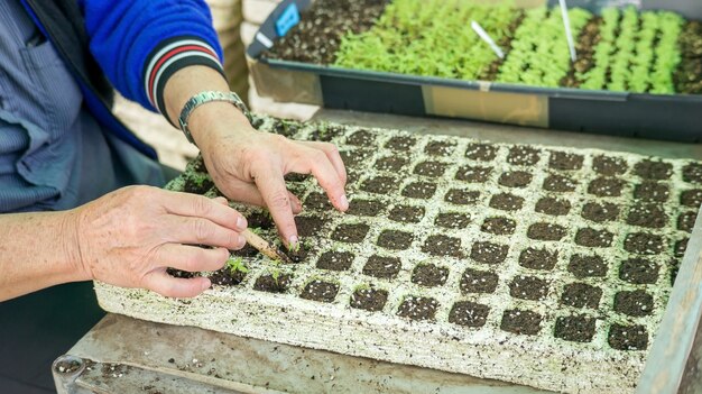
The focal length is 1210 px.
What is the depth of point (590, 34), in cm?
158.7
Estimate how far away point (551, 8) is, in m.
1.64
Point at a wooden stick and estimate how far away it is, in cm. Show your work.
Pixel: (265, 247)
Endpoints: (241, 232), (292, 263)
Span in the image = √((292 - 241)² + (263 - 232)²) = 60 px
Actual span ≈ 5.6 cm
Distance from the camera = focal length × actual span / span in the image = 1210 × 5.6 / 60 = 112.9 cm
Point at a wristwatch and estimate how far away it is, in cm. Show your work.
Pixel: (204, 100)
Endpoints: (178, 118), (239, 98)
Span in the image = √((239 - 178)² + (118 - 98)²) = 64 px
Actual span ≈ 6.7 cm
Distance from the camera = focal length × actual span / span in the image = 1210 × 6.7 / 64 = 126.7 cm
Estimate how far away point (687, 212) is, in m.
1.18
